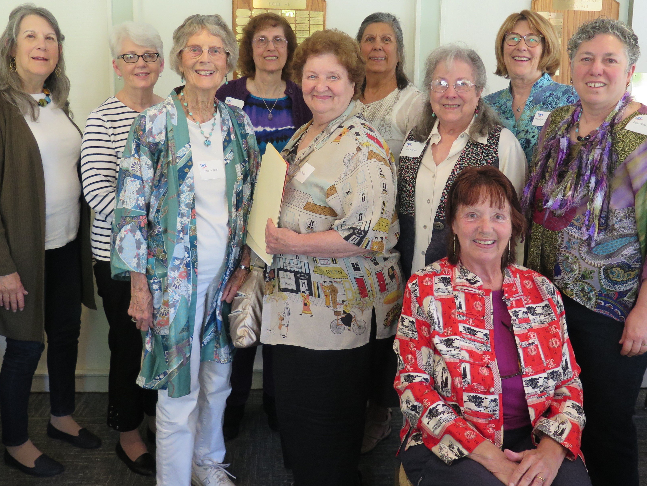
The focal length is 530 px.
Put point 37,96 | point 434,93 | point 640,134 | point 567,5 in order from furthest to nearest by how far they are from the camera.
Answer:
1. point 567,5
2. point 37,96
3. point 434,93
4. point 640,134

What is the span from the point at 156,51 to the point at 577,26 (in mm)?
2354

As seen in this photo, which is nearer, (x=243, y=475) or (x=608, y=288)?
(x=608, y=288)

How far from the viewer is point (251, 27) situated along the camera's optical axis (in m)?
2.61

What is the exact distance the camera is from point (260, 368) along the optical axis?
3340mm

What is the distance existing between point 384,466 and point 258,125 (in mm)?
1725

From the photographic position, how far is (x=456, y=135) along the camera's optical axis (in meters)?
2.01

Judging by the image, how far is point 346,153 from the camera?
5.77 ft

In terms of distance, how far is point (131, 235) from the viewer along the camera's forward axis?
73.4 inches

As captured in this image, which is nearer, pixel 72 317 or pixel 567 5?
pixel 72 317

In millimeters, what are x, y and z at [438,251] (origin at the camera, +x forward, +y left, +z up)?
(1939, -419, -31)

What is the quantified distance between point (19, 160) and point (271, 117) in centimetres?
110

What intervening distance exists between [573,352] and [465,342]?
37 centimetres

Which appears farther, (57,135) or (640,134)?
(57,135)

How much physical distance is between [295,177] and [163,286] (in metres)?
0.62

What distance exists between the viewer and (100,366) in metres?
3.26

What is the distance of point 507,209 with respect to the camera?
66.2 inches

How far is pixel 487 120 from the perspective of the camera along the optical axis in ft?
6.46

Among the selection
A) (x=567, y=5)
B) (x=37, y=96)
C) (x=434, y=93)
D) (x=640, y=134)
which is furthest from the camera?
(x=567, y=5)

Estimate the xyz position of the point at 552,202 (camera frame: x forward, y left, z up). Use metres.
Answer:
(1.77, -0.76, 0.13)

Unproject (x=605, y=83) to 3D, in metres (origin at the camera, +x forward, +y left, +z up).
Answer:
(1.70, -0.91, 0.51)

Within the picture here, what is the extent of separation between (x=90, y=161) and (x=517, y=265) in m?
1.72

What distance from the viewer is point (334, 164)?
177cm
